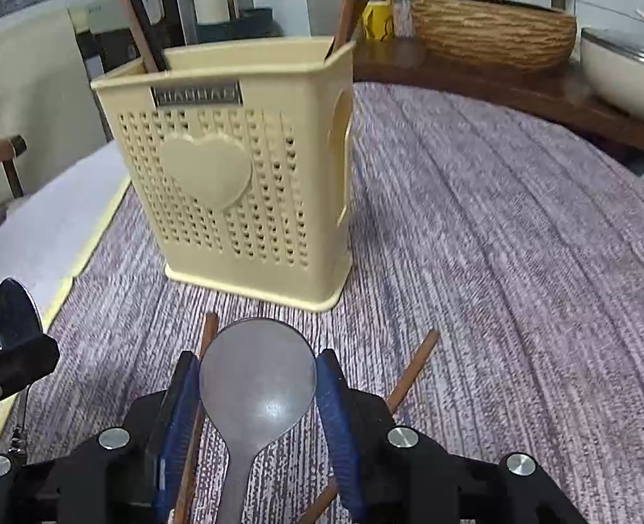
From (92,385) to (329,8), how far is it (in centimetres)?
96.2

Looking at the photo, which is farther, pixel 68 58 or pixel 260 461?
pixel 68 58

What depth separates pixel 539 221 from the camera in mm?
319

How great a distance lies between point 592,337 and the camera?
223 mm

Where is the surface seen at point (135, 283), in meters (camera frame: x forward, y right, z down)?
(0.282, -0.140, 0.016)

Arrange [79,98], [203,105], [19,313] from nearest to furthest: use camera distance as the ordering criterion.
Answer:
[19,313]
[203,105]
[79,98]

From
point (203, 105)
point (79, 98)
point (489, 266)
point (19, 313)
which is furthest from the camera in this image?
point (79, 98)

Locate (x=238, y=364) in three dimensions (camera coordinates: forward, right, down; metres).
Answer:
(0.114, -0.024, 0.030)

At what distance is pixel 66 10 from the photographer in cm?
71.8

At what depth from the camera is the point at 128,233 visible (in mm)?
333

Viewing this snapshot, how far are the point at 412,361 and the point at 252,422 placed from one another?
5.15 inches

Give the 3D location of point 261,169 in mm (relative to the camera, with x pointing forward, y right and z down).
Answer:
(196, -29, -46)

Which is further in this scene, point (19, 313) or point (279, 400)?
point (19, 313)

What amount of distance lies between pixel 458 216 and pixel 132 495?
0.32m

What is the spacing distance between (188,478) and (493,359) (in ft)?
0.59

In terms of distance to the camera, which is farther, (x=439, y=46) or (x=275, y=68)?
(x=439, y=46)

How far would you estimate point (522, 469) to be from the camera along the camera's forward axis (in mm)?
70

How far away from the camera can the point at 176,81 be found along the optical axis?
0.17 metres

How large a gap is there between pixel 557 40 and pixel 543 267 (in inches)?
23.52

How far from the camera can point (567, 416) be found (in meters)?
0.18

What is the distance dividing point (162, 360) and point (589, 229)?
362 millimetres

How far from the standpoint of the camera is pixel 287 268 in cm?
24.1

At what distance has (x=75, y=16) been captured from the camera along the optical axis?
2.442 feet
